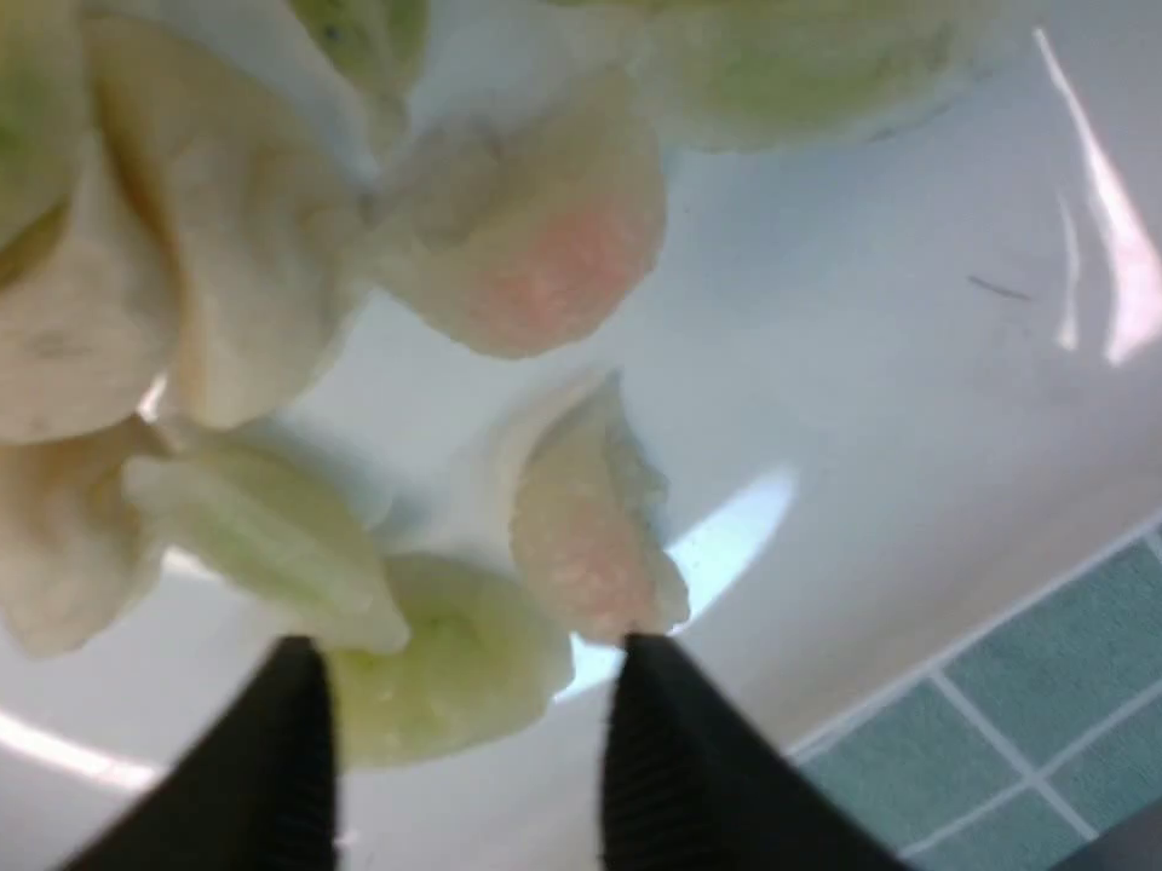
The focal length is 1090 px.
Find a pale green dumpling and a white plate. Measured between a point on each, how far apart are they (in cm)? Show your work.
Pale green dumpling: pixel (450, 667), depth: about 17.2 cm
White plate: pixel (886, 399), depth: about 16.9 cm
Difference across the image: about 7.9 cm
Depth difference = 17.2 - 16.9 = 0.3 cm
Total distance = sqrt(difference across the image^2 + depth difference^2) = sqrt(7.9^2 + 0.3^2) = 7.9 cm
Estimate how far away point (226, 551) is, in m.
0.156
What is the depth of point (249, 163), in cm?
12.2
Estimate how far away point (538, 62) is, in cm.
13.2
